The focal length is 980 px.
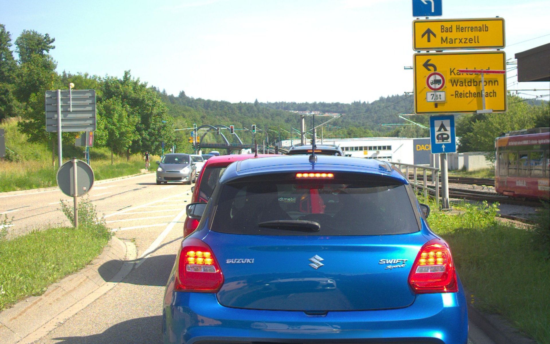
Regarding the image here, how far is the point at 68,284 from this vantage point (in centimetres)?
1022

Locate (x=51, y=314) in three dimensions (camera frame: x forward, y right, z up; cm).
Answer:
(883, -199, -131)

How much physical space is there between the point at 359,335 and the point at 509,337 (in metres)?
2.78

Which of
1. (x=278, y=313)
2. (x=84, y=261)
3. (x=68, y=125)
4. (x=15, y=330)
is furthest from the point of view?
(x=68, y=125)

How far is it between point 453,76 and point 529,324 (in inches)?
469

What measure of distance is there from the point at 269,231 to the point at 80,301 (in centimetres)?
470

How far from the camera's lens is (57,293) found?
9.58 metres

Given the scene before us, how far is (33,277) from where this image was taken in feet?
33.4

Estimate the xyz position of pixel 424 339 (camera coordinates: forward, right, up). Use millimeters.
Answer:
(5207, 805, -899)

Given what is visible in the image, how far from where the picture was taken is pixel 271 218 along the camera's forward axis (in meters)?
6.50

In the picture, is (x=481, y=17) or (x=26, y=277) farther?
(x=481, y=17)

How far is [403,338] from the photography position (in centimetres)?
521

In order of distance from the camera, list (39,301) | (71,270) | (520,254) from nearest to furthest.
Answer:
1. (39,301)
2. (71,270)
3. (520,254)

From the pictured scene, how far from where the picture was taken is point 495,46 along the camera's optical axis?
19088 mm

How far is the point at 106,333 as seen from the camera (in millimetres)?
8268

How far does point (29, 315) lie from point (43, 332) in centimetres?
20

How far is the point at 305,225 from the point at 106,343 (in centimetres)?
310

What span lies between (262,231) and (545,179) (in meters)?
42.0

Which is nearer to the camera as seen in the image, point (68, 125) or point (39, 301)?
point (39, 301)

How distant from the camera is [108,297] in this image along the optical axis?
401 inches

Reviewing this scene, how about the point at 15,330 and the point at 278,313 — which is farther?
the point at 15,330

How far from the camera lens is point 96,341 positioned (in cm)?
780

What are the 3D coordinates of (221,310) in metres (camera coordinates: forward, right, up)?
(5.27, -0.28, -0.76)
